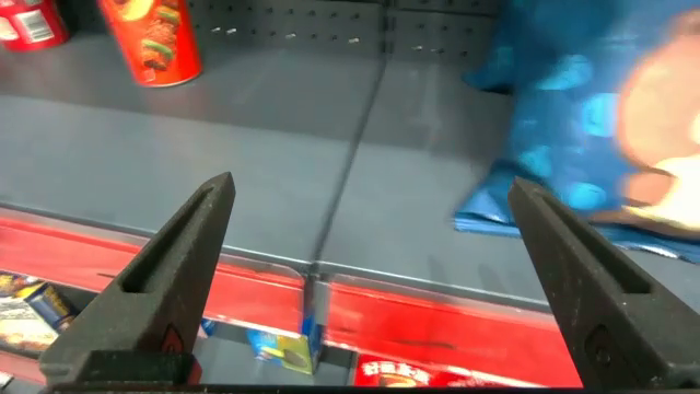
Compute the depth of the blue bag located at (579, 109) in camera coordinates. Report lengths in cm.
Maybe 18.3 centimeters.
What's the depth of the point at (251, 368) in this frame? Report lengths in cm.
Estimated at 57.2 centimeters.
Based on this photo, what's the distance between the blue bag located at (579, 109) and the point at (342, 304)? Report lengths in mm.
They're about 164 millimeters apart.
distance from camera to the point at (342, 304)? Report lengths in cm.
Looks like 20.5 centimeters.
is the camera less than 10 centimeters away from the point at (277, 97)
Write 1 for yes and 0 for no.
0
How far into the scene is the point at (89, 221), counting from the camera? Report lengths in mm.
Looks like 229 millimeters.
